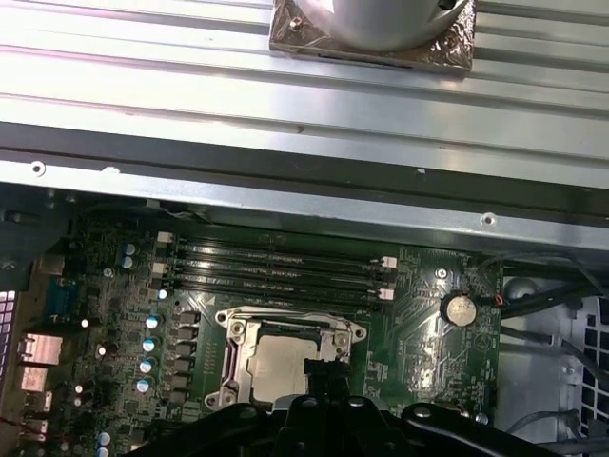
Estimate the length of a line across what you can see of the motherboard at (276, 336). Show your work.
True size ≈ 31.2 cm
Edge pixels: (23, 336), (499, 336)
Apparent size = 499 - 23 = 476 px
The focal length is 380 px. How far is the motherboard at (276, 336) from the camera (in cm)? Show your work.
Depth = focal length × true size / apparent size = 380 × 31.2 / 476 = 24.9 cm
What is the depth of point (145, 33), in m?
0.306
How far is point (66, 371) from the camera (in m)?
0.250
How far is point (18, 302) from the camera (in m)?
0.227
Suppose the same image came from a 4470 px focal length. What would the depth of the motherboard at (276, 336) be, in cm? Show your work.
Depth = focal length × true size / apparent size = 4470 × 31.2 / 476 = 293.0 cm
